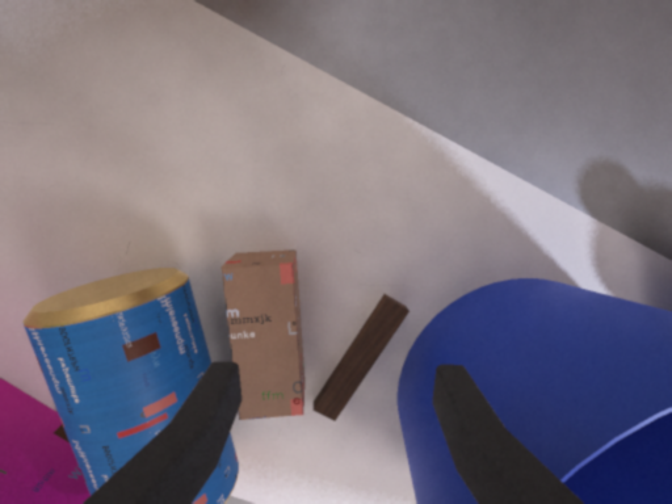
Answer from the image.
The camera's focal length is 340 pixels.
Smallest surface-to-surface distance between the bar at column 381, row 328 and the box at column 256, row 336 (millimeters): 12 mm
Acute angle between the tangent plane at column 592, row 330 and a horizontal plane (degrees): 84 deg
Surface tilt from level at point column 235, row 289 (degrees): 0 deg
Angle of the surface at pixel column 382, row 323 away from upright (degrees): 89 deg
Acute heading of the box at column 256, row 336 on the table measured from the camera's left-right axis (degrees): 88 deg
